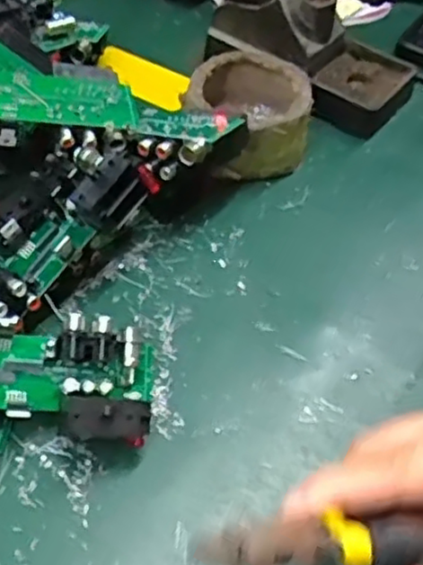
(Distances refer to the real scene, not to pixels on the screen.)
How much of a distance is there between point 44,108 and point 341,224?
0.20 metres

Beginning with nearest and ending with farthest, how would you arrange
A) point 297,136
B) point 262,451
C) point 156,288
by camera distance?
point 262,451 < point 156,288 < point 297,136

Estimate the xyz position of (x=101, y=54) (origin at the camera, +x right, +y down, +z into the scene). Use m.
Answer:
(-0.086, -0.179, 0.530)

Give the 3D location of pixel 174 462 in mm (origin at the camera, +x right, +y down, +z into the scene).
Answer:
(-19, 90, 342)

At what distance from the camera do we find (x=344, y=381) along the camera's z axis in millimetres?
376

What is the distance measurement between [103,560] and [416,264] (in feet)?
0.83

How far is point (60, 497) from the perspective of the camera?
0.33 metres

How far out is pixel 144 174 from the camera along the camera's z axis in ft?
1.21

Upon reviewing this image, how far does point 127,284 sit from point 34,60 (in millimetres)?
156

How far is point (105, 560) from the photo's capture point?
0.31 m

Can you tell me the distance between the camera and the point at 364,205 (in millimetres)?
461

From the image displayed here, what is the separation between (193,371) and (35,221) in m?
0.13

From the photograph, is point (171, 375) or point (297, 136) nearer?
point (171, 375)

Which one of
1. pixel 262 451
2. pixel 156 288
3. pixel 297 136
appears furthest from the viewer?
pixel 297 136

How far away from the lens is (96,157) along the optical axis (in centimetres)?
39.4

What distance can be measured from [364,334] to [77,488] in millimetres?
179

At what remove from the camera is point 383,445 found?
0.26 metres

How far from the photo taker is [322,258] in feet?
1.40

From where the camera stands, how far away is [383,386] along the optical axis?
37.6 centimetres

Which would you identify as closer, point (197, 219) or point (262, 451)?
point (262, 451)

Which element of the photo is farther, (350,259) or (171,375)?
(350,259)

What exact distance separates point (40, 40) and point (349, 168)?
234mm

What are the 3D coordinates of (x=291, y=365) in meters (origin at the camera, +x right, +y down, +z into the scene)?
(0.044, 0.046, 0.381)
